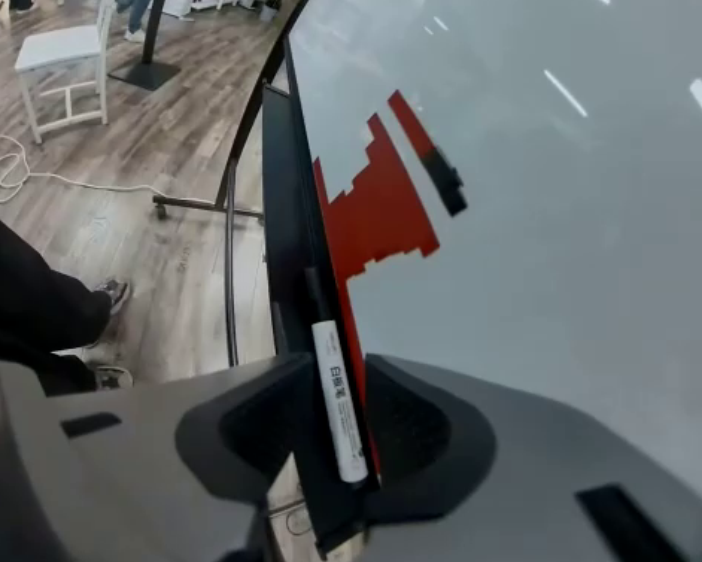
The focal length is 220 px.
Is the spot at [182, 143] out past 60 centimetres from the camera?
yes
Is the spot at [379, 166] out past 9.5 centimetres from the camera?
yes
Is the spot at [231, 105] out past 270 centimetres from the camera?
no
Is the spot at [506, 367] out past 20 centimetres from the camera?
no
